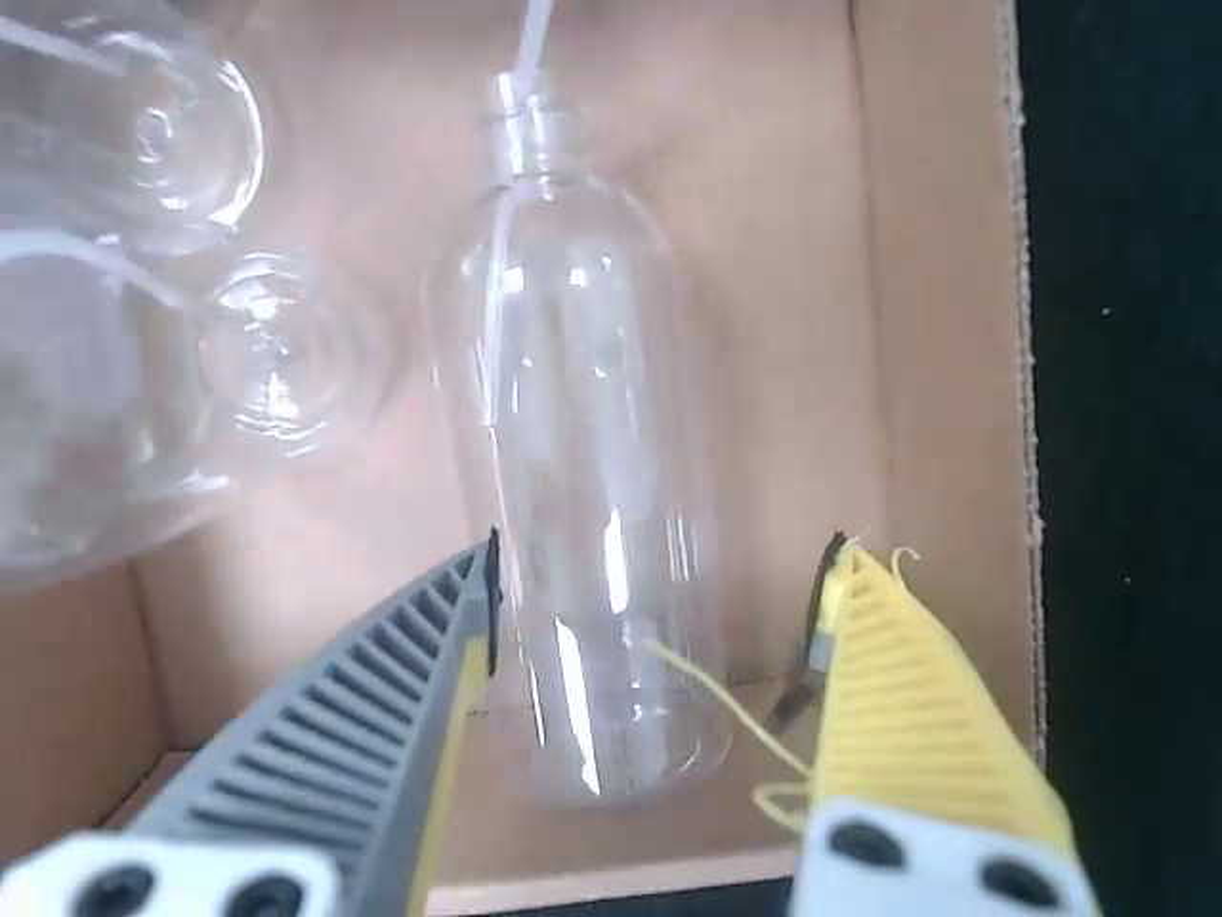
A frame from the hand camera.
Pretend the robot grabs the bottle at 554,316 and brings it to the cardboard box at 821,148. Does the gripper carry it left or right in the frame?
right
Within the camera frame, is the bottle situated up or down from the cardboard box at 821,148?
down
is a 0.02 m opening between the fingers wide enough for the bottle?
nope
